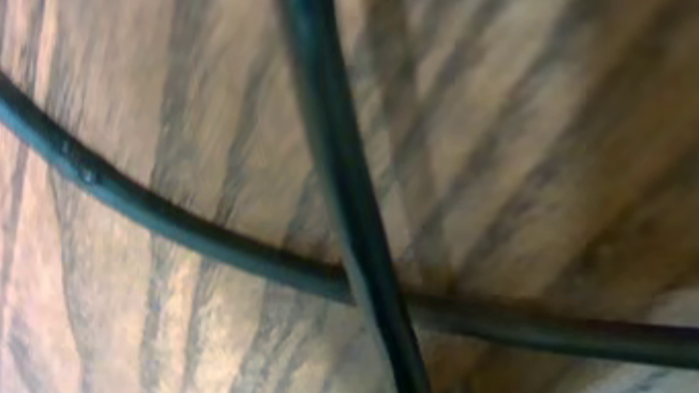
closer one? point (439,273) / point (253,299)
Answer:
point (439,273)
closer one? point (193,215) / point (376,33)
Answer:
point (376,33)
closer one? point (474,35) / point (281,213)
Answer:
point (474,35)
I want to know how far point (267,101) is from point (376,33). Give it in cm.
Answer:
1.8 centimeters
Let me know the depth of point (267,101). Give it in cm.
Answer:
8.0 centimeters
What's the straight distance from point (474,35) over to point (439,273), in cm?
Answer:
3.2 centimeters
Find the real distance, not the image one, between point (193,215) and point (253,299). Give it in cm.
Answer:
1.6 centimeters
